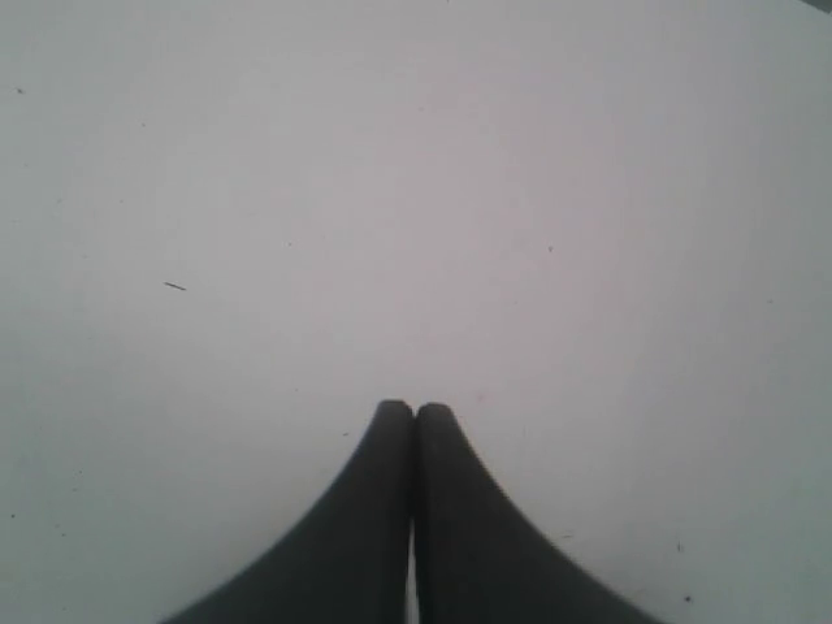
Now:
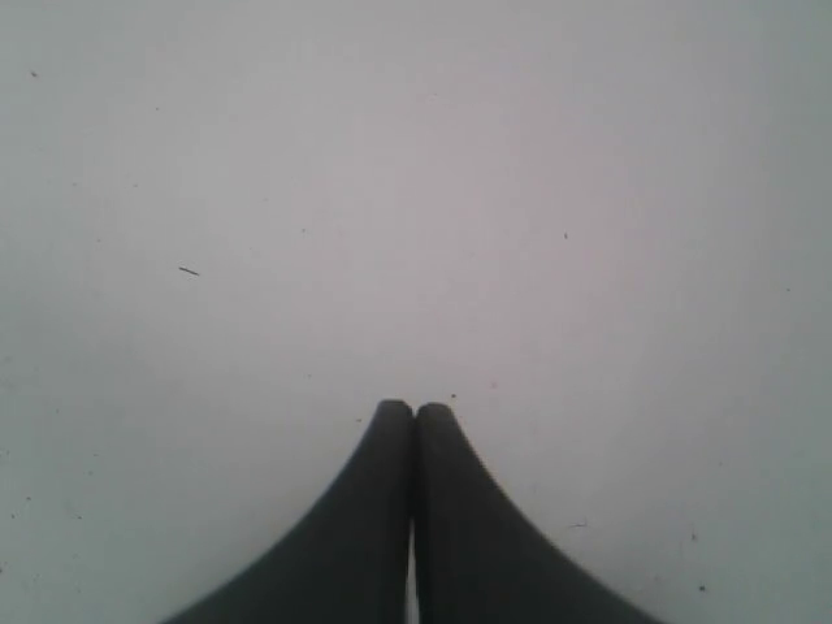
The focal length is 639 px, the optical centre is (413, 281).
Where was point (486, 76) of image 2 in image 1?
[472, 86]
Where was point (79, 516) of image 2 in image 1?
[65, 534]
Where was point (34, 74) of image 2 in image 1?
[17, 88]
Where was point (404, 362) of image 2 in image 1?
[393, 373]
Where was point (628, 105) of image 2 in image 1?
[612, 115]
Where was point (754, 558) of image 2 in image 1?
[743, 565]
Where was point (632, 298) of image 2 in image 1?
[619, 306]
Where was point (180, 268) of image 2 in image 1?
[165, 281]
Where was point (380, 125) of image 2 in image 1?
[366, 136]
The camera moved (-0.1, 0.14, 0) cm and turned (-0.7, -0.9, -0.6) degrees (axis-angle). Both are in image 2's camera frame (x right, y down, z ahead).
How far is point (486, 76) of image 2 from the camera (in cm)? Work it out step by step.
Same point in image 1: (472, 86)
Lens distortion: small
Corrected for the turn = (472, 86) rotated by (0.7, 0.9, 0.6) degrees = (484, 78)
Shift in x = 484 − 486 = -2 px, too small to triangulate
Estimated depth ≈ 32.2 cm
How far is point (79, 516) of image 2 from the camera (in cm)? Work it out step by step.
Same point in image 1: (65, 534)
Lens distortion: small
Corrected for the turn = (65, 534) rotated by (0.7, 0.9, 0.6) degrees = (77, 519)
Shift in y = 519 − 516 = 3 px, too small to triangulate
Estimated depth ≈ 23.7 cm
